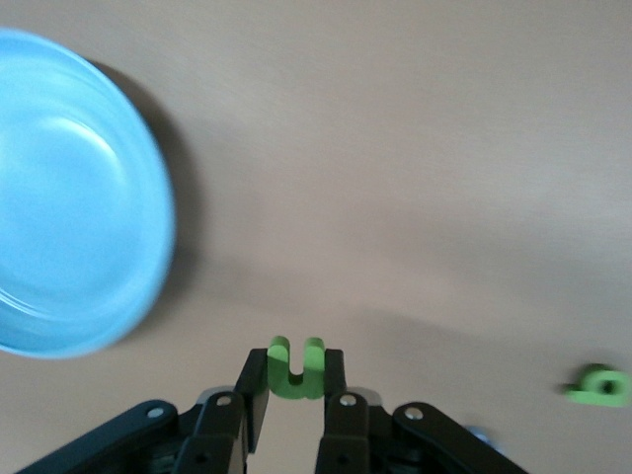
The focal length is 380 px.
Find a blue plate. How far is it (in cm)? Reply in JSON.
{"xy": [89, 221], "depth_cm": 25.1}
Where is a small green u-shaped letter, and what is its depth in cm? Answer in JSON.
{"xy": [288, 385], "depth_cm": 14.9}
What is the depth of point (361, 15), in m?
0.215
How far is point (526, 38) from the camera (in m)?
0.209
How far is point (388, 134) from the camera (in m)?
0.226
